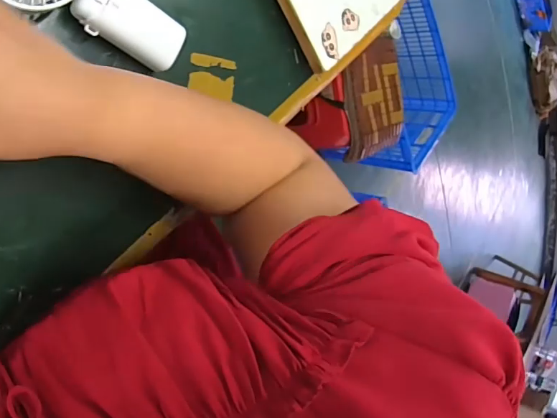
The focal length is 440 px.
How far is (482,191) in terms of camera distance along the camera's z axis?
2663 millimetres

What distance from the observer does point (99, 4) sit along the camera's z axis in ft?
0.90

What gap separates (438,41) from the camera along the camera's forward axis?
136.3 cm

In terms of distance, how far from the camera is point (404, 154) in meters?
1.32

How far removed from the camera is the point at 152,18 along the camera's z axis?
1.005 ft

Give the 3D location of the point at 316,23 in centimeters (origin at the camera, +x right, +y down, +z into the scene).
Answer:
(5.0, -19.1, 43.9)

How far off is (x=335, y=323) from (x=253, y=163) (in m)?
0.14

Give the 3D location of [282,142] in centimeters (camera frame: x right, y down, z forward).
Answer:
(0.4, -5.0, 33.6)

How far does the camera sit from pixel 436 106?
1538 mm

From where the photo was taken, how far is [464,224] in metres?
2.56

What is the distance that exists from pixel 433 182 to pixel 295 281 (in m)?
2.13

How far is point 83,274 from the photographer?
1.099ft

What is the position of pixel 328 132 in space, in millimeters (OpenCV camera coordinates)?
(114, -163, 958)

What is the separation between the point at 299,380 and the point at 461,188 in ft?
8.31

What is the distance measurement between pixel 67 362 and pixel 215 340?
0.08m

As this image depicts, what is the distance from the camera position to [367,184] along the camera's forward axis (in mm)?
1667
